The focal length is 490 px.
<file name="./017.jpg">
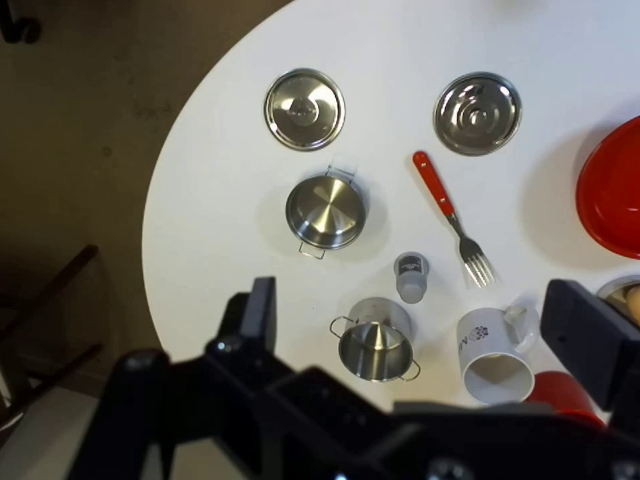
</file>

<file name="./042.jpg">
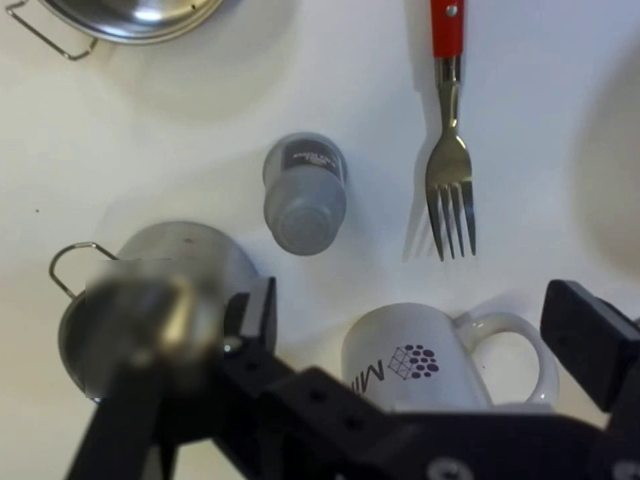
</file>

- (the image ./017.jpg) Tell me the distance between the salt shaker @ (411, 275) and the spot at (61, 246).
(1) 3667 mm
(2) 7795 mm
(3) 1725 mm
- 3
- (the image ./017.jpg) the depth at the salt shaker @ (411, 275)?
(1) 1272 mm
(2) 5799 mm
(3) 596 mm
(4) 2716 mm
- 3
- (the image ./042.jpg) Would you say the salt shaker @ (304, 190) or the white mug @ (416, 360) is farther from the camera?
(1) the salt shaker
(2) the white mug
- 2
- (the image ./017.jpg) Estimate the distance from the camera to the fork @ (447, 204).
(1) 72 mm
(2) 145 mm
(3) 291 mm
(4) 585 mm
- 4
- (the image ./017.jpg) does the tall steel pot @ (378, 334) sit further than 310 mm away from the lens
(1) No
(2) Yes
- 2
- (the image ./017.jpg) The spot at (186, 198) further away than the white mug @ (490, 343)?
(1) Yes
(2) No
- 1
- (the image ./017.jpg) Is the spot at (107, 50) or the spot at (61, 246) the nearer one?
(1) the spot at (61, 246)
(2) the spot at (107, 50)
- 2
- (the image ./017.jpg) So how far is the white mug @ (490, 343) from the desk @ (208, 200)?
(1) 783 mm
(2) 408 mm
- 2
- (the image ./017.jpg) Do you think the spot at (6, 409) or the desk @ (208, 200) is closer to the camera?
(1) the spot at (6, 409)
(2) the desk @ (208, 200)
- 2
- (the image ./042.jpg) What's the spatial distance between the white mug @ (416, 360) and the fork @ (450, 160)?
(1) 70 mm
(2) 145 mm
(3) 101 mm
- 3
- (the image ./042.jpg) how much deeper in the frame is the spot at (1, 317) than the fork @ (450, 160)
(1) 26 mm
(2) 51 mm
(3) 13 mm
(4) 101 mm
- 2
